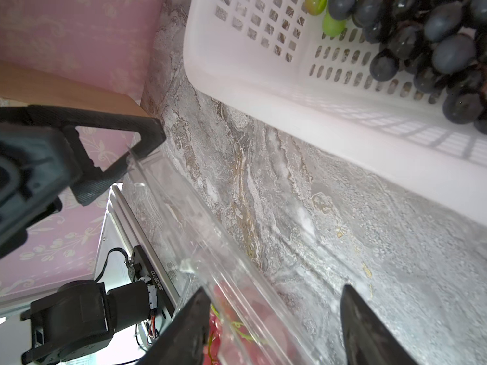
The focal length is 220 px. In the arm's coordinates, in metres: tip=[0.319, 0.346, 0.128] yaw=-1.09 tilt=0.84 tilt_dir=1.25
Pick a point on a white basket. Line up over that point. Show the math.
White basket: pixel (262, 60)
Where the gripper would land: (355, 250)
Error right in the picture: about -0.060 m
Error up in the picture: about 0.153 m
Picture right, in the arm's axes = (cos(yaw), sin(yaw)) = (cos(-1.09), sin(-1.09)) = (0.462, -0.887)
Picture up, in the arm's axes = (-sin(yaw), cos(yaw)) = (0.887, 0.462)
Move = error right * picture right + error up * picture up = -0.060 * (0.462, -0.887) + 0.153 * (0.887, 0.462) = (0.108, 0.124) m
Goal = tip + move = (0.319, 0.346) + (0.108, 0.124) = (0.427, 0.470) m
Length of the move = sqrt(0.108^2 + 0.124^2) = 0.164 m
Lined up before moving (within 0.02 m)? 0.164 >= 0.02, so no
